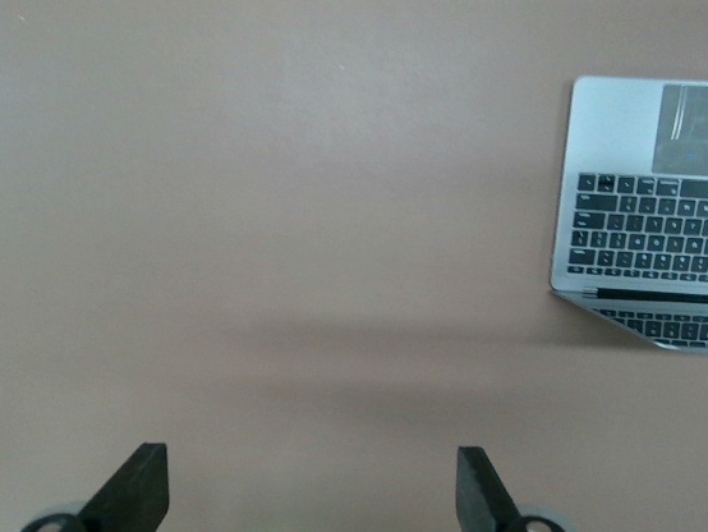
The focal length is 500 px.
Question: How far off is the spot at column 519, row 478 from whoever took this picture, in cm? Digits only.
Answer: 54.5

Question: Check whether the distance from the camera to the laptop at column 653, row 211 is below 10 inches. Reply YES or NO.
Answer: NO

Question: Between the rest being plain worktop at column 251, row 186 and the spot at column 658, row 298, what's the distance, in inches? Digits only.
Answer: 17.0

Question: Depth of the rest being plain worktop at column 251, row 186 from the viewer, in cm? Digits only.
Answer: 50.9

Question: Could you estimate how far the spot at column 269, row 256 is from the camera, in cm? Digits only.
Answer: 51.9

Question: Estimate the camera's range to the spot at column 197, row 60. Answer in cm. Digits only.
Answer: 49.2

